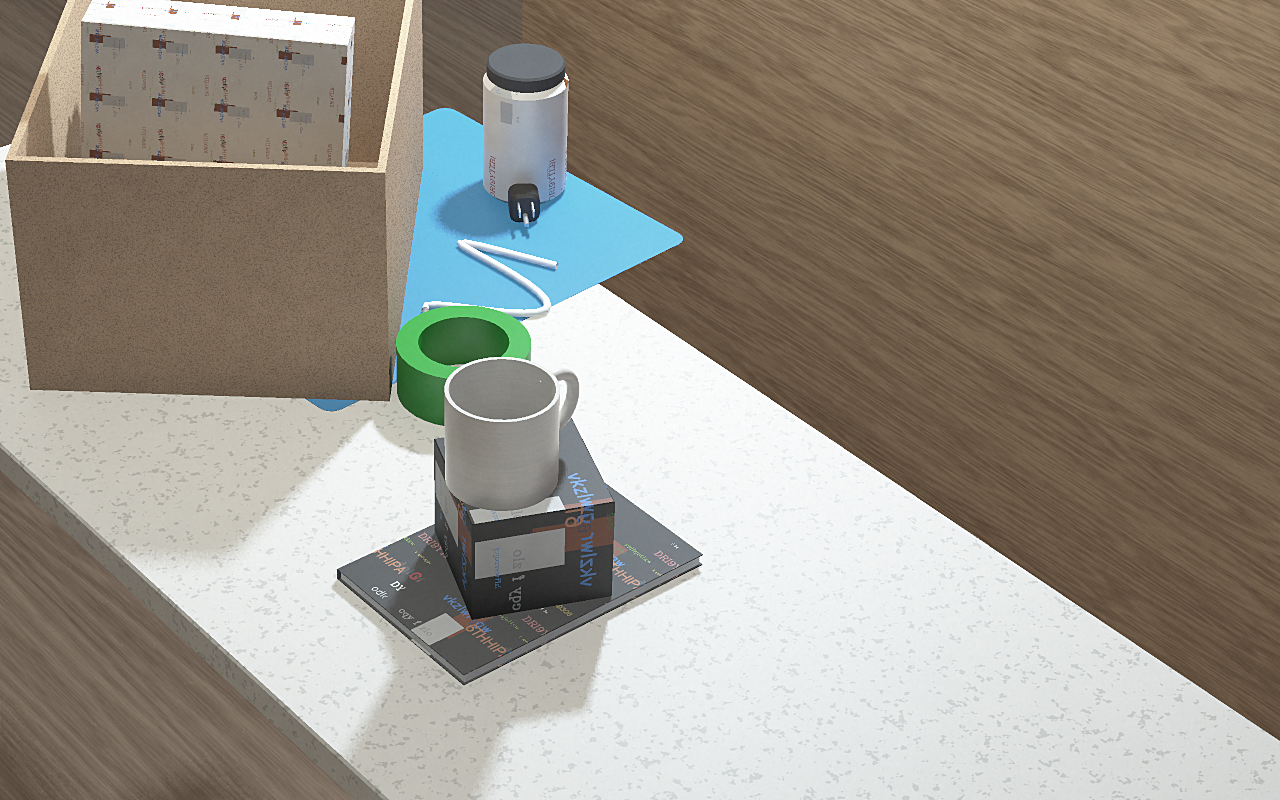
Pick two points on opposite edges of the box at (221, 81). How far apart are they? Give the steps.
Actual size ≈ 22.1 cm
Edge pixels: (81, 77), (351, 86)
Apparent size = sqrt((351 - 81)^2 + (86 - 77)^2) = 270 px
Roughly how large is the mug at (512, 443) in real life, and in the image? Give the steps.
Actual size ≈ 11.5 cm
Edge pixels: (512, 358), (512, 509)
Apparent size = 509 - 358 = 151 px
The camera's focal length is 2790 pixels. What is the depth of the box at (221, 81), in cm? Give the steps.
Depth = focal length * actual size / apparent size = 2790 * 22.1 / 270 = 228.4 cm
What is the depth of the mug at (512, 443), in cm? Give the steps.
Depth = focal length * actual size / apparent size = 2790 * 11.5 / 151 = 212.5 cm
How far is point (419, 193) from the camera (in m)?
2.62
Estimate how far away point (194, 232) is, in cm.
224.1
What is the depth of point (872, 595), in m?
2.14
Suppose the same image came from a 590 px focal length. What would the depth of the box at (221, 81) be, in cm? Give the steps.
Depth = focal length * actual size / apparent size = 590 * 22.1 / 270 = 48.3 cm
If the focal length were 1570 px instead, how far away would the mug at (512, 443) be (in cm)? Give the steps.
Depth = focal length * actual size / apparent size = 1570 * 11.5 / 151 = 119.6 cm
